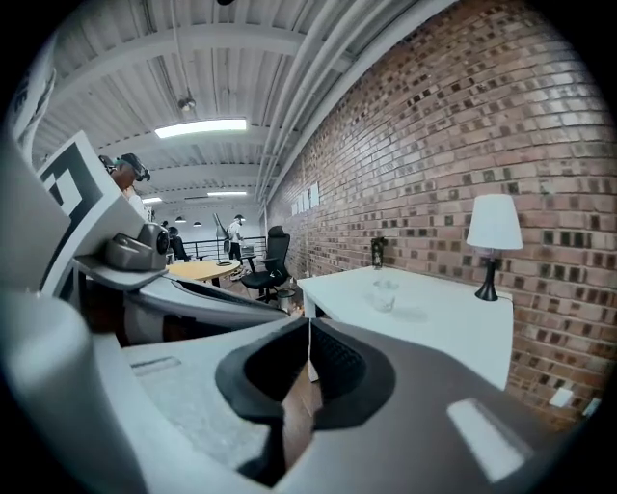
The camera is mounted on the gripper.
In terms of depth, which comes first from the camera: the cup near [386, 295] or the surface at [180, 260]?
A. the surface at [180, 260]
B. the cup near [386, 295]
B
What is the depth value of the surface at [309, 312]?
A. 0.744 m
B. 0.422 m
A
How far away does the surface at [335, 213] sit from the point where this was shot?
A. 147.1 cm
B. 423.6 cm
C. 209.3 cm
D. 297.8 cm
A
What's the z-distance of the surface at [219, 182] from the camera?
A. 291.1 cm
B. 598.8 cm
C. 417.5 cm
C
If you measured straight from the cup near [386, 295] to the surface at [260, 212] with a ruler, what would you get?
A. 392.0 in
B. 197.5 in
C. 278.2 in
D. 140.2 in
B
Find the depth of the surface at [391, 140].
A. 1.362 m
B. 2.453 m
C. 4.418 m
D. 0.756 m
D
